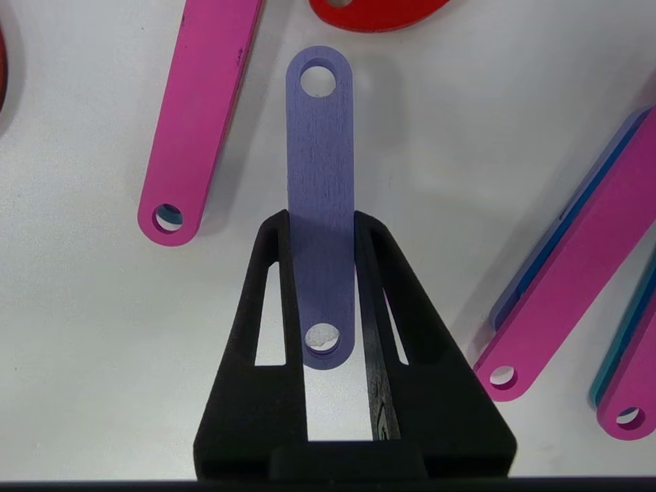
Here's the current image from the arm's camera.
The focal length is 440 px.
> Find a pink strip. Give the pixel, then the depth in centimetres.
column 201, row 116, 13 cm
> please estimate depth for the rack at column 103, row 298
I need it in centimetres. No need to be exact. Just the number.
not found
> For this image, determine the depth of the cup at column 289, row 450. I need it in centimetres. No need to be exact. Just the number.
not found
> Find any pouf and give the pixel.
not in this picture
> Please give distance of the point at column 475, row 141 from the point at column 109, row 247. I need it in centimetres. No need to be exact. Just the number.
13
